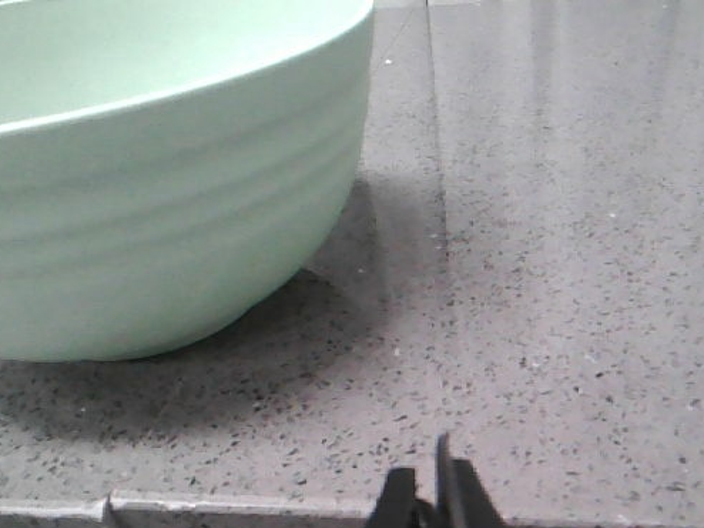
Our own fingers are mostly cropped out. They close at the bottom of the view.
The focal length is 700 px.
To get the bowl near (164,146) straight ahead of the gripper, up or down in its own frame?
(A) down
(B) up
B

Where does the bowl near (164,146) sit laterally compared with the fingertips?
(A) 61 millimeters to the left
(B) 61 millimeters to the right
A

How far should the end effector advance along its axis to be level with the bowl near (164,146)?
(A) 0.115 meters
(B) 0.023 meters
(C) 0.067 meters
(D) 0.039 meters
C

